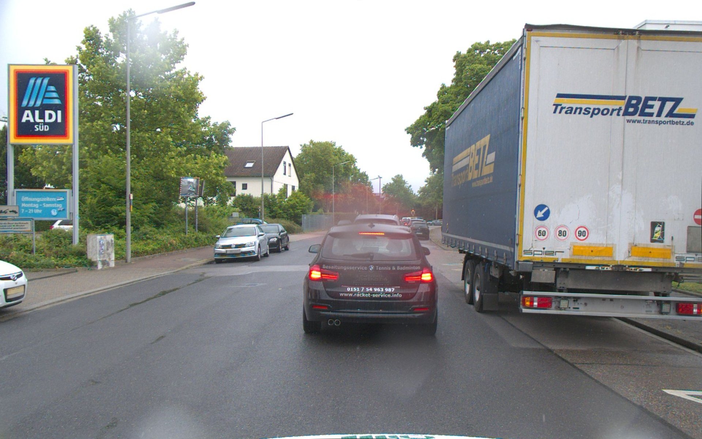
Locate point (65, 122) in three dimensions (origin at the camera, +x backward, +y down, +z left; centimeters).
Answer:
(-1903, -286, 939)

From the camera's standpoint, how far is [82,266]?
17928 mm

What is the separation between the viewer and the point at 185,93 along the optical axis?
30.4m

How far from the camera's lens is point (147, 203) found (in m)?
28.6

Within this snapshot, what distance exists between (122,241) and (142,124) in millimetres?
10108

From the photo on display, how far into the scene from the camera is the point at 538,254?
23.8 feet

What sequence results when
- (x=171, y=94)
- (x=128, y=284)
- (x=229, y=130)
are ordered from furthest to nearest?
(x=229, y=130)
(x=171, y=94)
(x=128, y=284)

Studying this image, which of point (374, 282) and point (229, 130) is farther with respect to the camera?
point (229, 130)

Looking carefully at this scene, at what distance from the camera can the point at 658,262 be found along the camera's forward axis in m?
7.23

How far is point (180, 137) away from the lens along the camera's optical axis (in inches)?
1270

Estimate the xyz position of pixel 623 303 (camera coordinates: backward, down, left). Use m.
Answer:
(-7.41, 1.05, -3.35)

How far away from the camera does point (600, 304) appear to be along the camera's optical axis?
7.39m

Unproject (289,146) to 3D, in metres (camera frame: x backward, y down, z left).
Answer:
(-75.41, -8.41, 8.66)

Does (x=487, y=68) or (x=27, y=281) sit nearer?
(x=487, y=68)

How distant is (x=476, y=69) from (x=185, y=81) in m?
25.7

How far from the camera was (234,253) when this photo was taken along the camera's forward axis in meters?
22.8

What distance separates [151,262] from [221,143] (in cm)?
1916

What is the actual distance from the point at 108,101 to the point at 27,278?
71.8ft

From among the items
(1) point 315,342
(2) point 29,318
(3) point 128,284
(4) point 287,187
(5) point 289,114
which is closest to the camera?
(1) point 315,342

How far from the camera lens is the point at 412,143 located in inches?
1621

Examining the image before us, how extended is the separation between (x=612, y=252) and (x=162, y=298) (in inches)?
340

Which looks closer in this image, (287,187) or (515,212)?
(515,212)

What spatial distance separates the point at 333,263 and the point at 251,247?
1624 cm
